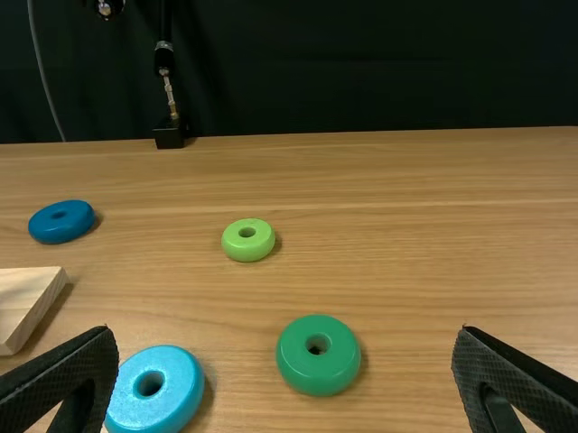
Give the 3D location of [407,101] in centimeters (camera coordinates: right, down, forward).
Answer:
(23.3, -21.9, 65.4)

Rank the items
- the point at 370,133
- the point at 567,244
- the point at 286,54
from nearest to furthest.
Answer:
the point at 567,244 < the point at 370,133 < the point at 286,54

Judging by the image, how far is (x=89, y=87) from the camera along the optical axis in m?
0.677

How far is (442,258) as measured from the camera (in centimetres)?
33.2

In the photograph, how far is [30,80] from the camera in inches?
26.69

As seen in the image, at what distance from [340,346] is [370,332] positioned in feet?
0.140

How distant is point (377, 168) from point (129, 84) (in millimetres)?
498

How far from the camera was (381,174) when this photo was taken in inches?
18.70

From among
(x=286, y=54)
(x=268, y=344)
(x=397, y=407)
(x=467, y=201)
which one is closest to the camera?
(x=397, y=407)

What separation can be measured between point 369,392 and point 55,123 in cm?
78.4

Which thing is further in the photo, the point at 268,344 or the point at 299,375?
the point at 268,344

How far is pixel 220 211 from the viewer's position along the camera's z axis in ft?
1.378

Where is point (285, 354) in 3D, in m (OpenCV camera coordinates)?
(0.002, 0.091, 0.234)

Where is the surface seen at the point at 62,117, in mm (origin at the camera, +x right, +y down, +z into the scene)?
(-454, -208, 715)

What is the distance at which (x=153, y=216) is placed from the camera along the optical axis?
41.8 cm

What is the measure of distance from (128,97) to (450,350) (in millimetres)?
688

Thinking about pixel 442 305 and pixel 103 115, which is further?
pixel 103 115

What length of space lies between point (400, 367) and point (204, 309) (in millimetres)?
160

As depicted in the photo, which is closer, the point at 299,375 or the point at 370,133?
the point at 299,375

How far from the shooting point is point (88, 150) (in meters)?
0.597

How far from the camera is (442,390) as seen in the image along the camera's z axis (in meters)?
0.229

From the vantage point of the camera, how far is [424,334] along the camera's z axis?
26.5 centimetres

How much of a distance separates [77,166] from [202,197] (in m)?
0.249
